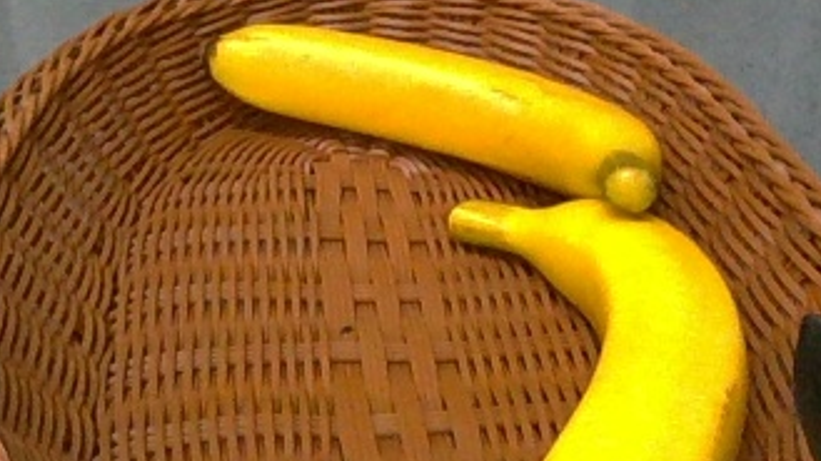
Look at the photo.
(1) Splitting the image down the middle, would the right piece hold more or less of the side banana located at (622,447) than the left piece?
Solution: more
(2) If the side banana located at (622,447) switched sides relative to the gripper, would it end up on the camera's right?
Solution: no
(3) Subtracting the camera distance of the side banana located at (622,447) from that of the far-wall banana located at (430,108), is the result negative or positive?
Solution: positive
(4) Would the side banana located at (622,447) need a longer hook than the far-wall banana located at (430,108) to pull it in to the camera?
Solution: no
